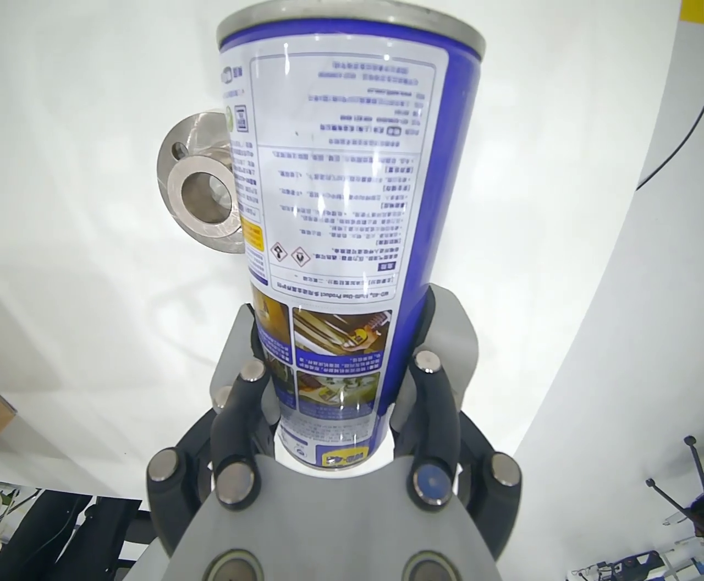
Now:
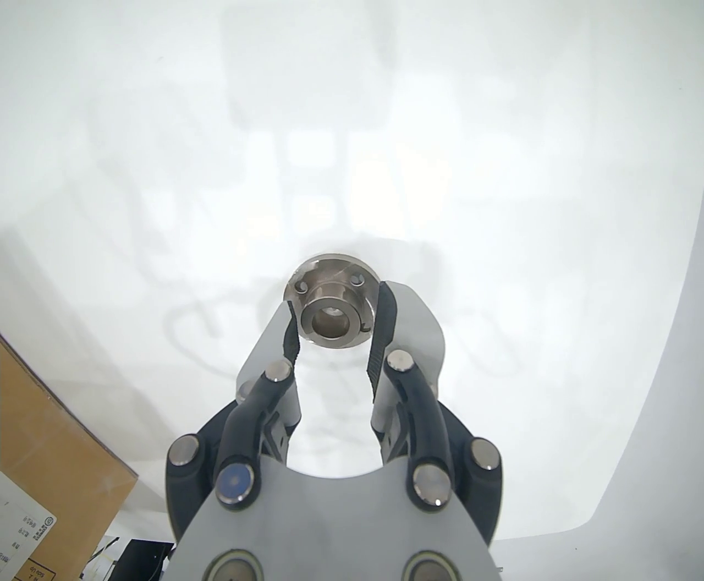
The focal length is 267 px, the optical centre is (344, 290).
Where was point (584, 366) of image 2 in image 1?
[500, 316]
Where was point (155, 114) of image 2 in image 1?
out of view
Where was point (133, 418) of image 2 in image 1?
out of view
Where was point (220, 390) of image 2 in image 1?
[89, 309]
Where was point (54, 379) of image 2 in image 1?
out of view
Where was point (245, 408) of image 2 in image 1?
on the gripper
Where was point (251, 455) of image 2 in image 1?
on the gripper
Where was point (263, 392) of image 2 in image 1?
on the gripper
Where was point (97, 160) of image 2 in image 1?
out of view
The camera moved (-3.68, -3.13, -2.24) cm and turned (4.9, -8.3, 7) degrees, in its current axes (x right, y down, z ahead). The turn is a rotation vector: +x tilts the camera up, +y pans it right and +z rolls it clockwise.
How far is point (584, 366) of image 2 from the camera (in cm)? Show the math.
In image 1: (500, 316)
Lens distortion: too large to triangulate
Depth by eye ≈ 15.4 cm
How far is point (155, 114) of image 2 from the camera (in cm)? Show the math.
In image 1: out of view, so can't triangulate
Depth by eye ≈ 10.7 cm
